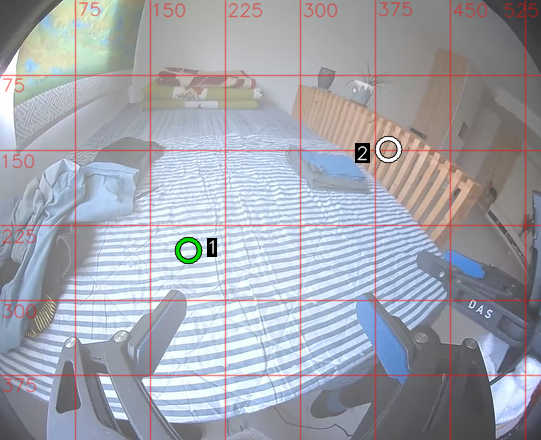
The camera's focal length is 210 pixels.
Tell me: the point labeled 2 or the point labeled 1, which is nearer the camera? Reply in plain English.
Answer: The point labeled 1 is nearer the lens.
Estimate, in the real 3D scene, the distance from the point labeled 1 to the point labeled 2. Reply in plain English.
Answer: It's about 86.7cm.
